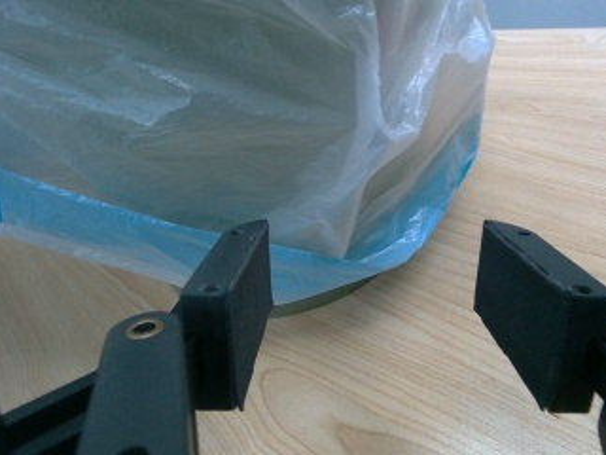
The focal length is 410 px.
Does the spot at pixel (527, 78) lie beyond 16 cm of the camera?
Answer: Yes.
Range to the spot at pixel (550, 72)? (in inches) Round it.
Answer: 14 in.
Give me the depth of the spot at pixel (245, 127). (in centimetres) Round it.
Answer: 12 cm.
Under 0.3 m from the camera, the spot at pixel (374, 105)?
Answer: Yes.
